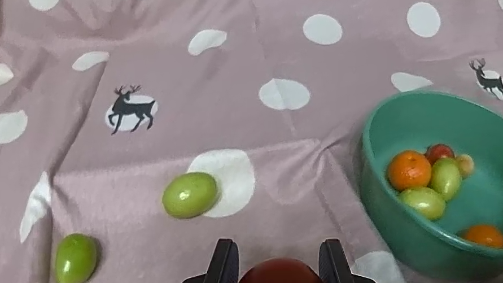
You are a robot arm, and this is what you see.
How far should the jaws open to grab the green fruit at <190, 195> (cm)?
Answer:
Probably around 5.1 cm.
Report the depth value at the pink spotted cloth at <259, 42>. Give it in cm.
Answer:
53.6 cm.
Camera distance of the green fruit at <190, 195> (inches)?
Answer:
Roughly 11.4 in.
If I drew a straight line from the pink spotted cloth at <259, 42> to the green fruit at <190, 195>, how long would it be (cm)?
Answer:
Approximately 33.2 cm.
